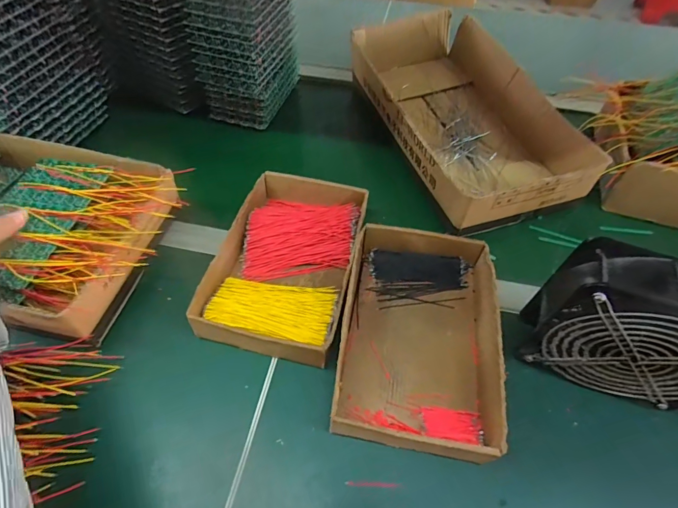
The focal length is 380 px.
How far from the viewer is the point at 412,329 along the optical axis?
41.8 cm

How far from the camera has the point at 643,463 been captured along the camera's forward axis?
0.35 m

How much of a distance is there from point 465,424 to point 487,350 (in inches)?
2.87

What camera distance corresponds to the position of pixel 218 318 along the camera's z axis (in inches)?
15.36

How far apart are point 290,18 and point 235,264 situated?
1.419 feet

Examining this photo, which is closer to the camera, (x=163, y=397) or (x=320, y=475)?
(x=320, y=475)

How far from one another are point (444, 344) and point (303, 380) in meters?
0.15

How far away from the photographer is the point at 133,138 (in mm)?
623

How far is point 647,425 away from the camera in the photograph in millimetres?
371

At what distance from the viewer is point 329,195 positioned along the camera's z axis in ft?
1.66

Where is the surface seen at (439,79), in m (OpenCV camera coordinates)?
(0.189, -0.332, 0.733)

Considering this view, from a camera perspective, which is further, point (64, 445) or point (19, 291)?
point (19, 291)

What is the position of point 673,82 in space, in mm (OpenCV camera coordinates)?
(521, -269, 612)

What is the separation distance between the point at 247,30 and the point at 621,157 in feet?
1.73

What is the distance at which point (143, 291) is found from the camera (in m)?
0.44

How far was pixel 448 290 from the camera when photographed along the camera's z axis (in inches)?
17.80

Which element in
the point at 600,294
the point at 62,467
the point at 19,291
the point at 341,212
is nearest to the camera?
the point at 600,294

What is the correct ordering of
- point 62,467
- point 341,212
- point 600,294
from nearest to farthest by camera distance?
point 600,294 < point 62,467 < point 341,212

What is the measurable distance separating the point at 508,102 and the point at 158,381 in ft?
2.18

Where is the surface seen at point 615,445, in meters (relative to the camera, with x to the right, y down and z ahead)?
(0.257, 0.179, 0.363)

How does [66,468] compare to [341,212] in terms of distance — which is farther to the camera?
[341,212]

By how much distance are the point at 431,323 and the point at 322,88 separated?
0.56 meters

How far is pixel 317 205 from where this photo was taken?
0.51 metres
